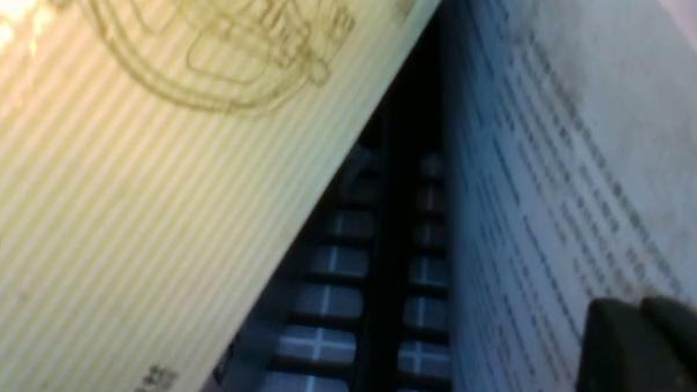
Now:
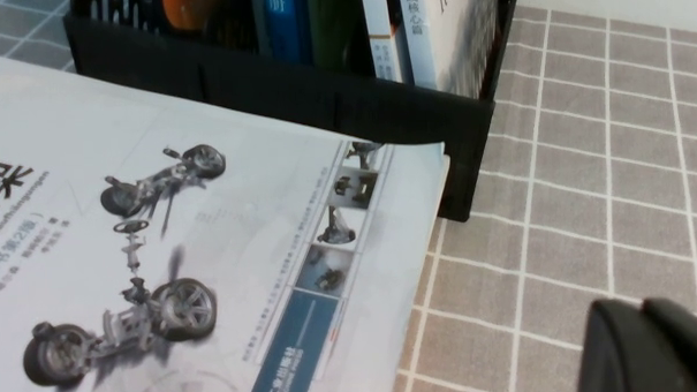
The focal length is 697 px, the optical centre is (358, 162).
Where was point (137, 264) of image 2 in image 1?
out of view
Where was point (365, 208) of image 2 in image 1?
out of view
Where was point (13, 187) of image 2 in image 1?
out of view
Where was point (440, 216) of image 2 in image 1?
out of view
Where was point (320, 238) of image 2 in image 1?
out of view
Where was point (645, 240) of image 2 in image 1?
out of view
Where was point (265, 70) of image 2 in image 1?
out of view
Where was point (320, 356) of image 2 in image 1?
out of view
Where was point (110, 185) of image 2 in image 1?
out of view
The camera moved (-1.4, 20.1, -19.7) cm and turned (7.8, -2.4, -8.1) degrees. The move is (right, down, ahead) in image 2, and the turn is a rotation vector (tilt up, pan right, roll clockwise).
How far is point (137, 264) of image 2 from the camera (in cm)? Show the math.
In image 1: out of view, so can't triangulate
Depth ≈ 31.5 cm
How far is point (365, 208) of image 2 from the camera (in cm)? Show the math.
In image 1: out of view, so can't triangulate
Depth ≈ 34.0 cm
